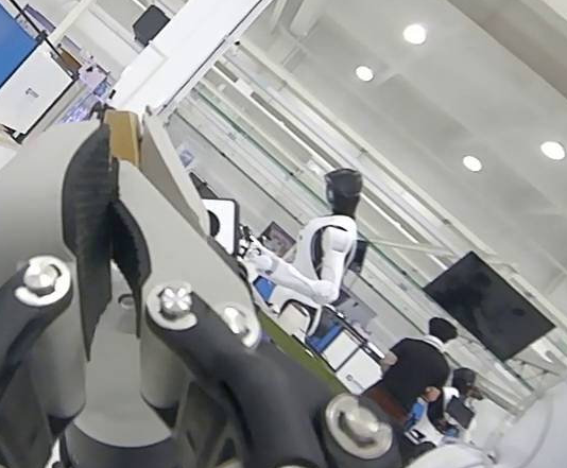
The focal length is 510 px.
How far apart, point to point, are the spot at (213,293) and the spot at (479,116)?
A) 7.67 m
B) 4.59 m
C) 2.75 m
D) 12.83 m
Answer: A
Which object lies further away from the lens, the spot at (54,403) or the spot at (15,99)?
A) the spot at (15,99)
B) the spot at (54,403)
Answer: A
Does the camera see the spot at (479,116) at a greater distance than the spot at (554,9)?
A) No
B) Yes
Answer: B
